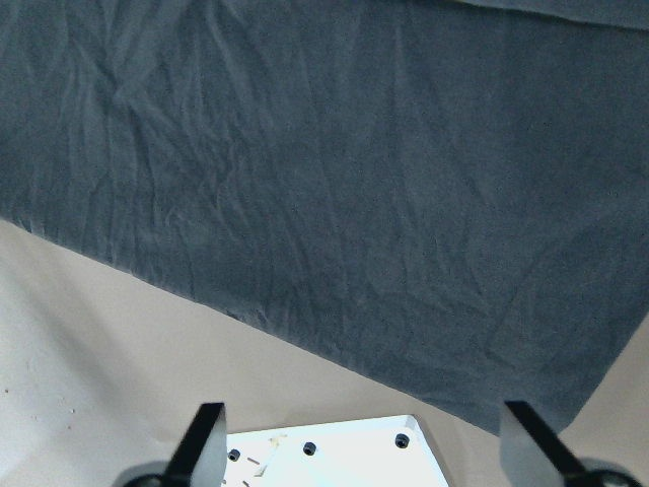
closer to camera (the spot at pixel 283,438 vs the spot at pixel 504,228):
spot at pixel 504,228
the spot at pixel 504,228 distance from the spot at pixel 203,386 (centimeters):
29.1
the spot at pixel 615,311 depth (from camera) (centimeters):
26.1
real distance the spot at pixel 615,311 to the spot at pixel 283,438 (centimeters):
27.9
